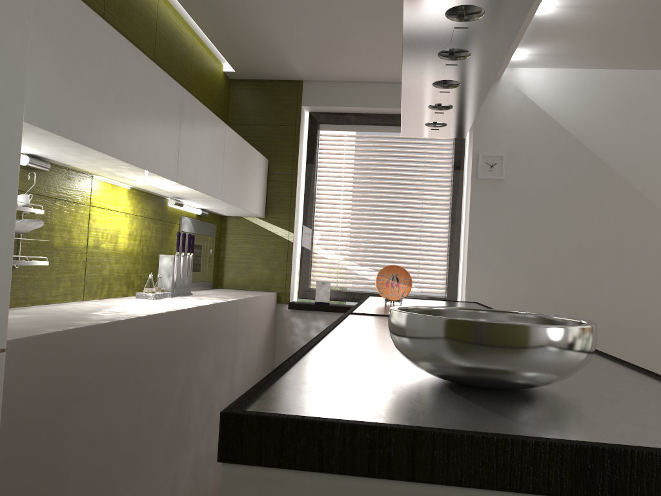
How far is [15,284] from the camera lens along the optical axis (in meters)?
2.02

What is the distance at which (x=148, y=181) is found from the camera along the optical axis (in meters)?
2.59

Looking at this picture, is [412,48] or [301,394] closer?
[301,394]

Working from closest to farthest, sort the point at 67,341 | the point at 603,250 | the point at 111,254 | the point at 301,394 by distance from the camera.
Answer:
the point at 301,394
the point at 67,341
the point at 111,254
the point at 603,250

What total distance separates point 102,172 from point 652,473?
227cm

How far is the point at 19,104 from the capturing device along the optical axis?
1296mm

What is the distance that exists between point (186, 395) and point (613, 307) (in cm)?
288

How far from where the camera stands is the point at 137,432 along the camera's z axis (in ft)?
6.59

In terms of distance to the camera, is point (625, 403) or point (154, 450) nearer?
point (625, 403)

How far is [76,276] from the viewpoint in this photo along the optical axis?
94.6 inches

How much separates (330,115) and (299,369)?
12.1 ft

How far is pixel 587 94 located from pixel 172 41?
274 centimetres

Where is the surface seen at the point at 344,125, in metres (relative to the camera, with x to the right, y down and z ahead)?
(0.11, -0.94, 4.40)

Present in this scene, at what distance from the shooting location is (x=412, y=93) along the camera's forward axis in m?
2.22

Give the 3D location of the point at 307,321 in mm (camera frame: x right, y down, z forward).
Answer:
(-168, 542, 4200)

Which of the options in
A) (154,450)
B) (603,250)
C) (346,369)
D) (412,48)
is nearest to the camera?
(346,369)

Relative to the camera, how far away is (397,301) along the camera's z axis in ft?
9.28

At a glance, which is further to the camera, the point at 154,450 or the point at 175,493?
the point at 175,493

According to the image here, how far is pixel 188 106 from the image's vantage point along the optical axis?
2647 millimetres

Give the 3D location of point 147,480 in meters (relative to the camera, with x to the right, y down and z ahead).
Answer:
(-0.67, 0.86, 2.11)

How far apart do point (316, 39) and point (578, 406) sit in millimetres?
3122

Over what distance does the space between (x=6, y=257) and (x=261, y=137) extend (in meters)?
3.13

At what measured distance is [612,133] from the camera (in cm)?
389
